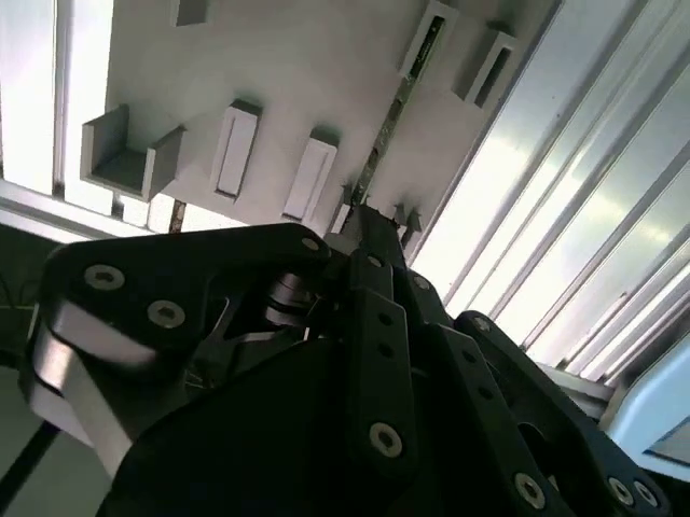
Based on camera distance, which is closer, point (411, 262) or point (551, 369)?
point (411, 262)

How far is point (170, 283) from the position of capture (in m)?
0.080

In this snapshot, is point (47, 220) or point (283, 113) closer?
point (283, 113)

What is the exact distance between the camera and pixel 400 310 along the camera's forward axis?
0.103 meters

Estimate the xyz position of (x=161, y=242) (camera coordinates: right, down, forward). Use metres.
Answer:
(-0.038, -0.003, 0.089)

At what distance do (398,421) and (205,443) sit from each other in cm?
3.0

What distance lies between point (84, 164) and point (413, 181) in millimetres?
185

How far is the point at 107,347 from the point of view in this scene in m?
0.069

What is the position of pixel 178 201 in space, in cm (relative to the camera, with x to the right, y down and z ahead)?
(-11.1, -3.6, 28.8)

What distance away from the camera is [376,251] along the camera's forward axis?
0.139 meters

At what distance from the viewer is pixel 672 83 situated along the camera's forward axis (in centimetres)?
23.3

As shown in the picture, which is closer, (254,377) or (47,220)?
(254,377)

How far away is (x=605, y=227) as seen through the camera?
10.96 inches

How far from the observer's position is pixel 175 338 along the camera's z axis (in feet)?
0.230

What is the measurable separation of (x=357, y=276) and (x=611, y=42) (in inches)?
8.35

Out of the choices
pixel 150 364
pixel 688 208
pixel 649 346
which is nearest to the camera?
pixel 150 364

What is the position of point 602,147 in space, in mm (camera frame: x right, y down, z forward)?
(154, -64, 252)

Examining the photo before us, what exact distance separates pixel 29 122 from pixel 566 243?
0.353m

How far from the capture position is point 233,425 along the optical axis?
6.4 cm

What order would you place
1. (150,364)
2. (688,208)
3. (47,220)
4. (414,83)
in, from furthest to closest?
(47,220), (688,208), (414,83), (150,364)

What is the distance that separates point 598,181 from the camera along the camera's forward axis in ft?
0.861

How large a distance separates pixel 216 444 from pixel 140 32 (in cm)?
23.7

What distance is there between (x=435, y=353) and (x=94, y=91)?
25.5 cm
